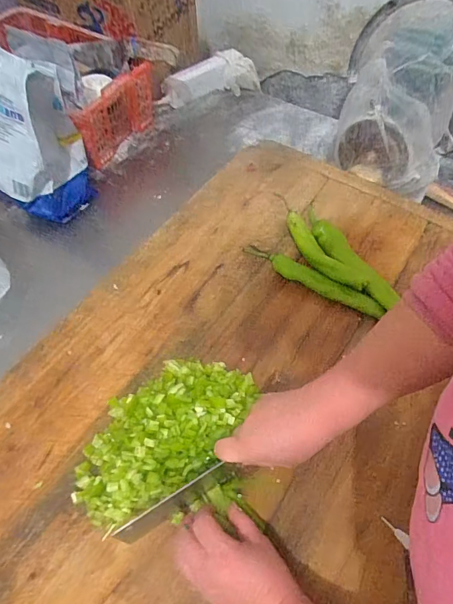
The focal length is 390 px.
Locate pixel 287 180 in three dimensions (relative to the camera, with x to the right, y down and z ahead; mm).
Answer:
(119, -218, 741)

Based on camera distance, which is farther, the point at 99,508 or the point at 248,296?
the point at 248,296

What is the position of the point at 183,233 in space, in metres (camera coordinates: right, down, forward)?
(-0.063, -0.105, 0.658)

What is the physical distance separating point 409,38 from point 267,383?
698 mm

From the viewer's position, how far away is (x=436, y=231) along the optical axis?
65.3 cm

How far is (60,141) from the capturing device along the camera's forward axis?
77.5cm

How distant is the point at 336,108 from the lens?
1.213 meters

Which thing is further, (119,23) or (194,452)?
(119,23)

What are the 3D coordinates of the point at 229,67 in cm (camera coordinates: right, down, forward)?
(1.9, -55.0, 100.4)

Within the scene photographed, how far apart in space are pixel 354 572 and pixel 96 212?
767 millimetres

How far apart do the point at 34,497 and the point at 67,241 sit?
0.509 m

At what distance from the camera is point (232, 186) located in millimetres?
729

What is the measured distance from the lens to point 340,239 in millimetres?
634

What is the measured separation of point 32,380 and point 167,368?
0.569ft

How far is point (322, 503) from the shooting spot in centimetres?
42.1

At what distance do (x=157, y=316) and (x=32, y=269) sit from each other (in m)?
0.302

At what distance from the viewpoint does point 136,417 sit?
464 mm

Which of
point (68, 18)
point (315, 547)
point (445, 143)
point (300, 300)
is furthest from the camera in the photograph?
point (68, 18)

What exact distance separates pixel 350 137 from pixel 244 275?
329 mm

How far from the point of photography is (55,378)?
51.8cm

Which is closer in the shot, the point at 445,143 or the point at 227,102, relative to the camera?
the point at 445,143

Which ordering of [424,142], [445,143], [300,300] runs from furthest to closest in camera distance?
[445,143] → [424,142] → [300,300]

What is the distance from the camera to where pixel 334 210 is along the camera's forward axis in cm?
67.3
